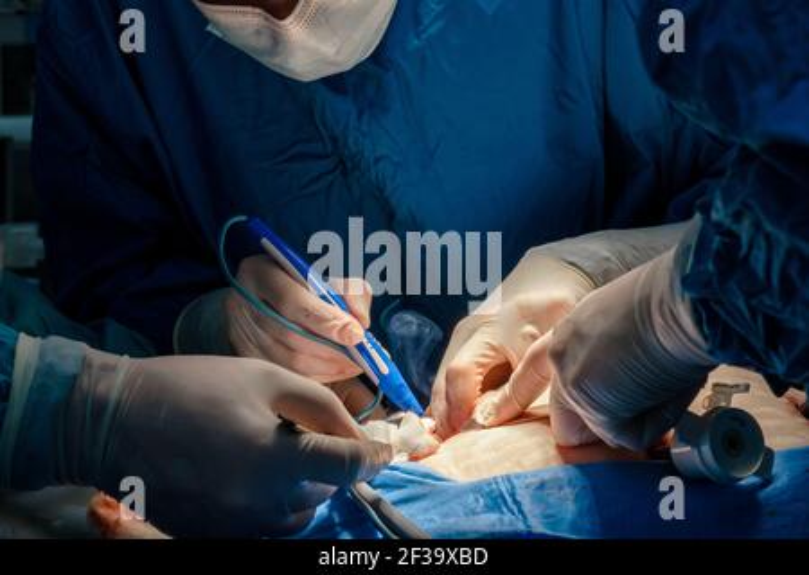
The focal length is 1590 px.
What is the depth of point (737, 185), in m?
0.859
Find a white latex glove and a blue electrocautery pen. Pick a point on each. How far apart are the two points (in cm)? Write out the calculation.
White latex glove: at (533, 313), depth ≈ 115.3 cm
Blue electrocautery pen: at (331, 297), depth ≈ 112.6 cm
Offset across the image ≈ 14.5 cm
Depth offset = 115.3 - 112.6 = 2.7 cm
Straight-line distance = sqrt(offset across the image^2 + depth offset^2) = sqrt(14.5^2 + 2.7^2) = 14.7 cm
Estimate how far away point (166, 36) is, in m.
1.262
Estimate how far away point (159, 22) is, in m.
1.261
